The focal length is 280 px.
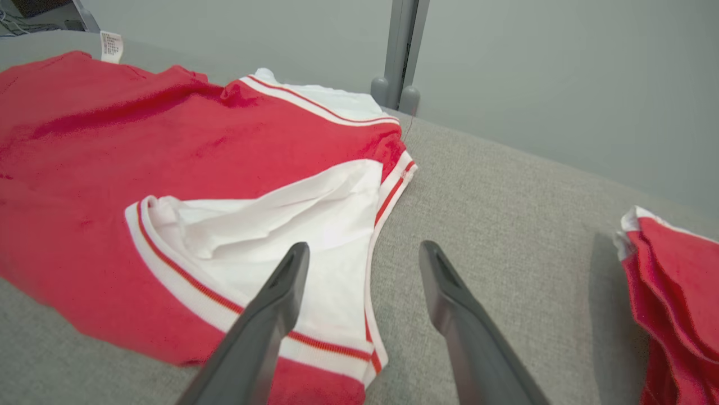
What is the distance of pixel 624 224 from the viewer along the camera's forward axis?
18.3 cm

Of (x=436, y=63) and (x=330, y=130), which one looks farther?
(x=436, y=63)

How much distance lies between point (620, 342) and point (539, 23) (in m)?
0.490

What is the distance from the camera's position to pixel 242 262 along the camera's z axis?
15.0cm

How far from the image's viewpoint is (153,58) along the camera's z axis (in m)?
0.359

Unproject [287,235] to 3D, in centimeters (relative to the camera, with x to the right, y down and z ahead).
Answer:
(-4.2, 0.6, 16.3)

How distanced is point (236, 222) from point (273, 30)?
65.5 cm

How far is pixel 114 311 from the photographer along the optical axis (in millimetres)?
129

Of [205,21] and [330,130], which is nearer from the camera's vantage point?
[330,130]

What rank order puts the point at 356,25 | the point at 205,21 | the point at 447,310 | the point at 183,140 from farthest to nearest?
the point at 205,21 > the point at 356,25 > the point at 183,140 > the point at 447,310

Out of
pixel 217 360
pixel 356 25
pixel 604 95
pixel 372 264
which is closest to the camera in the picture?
pixel 217 360

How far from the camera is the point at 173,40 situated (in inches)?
30.02

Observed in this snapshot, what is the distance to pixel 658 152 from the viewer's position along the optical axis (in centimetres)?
47.3

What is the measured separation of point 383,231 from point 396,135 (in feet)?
0.314

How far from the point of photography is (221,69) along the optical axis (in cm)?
35.0

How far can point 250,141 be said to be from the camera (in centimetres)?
22.5

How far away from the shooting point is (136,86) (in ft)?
0.813

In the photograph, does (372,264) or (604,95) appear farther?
(604,95)

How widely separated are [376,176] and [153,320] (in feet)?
0.477

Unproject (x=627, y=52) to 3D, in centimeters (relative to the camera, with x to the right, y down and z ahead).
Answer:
(40.8, -26.6, 40.1)

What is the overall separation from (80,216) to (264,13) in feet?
2.102

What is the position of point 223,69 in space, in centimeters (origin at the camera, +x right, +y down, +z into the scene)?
(-17.4, -20.0, 35.1)

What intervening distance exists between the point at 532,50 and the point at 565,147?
0.660ft
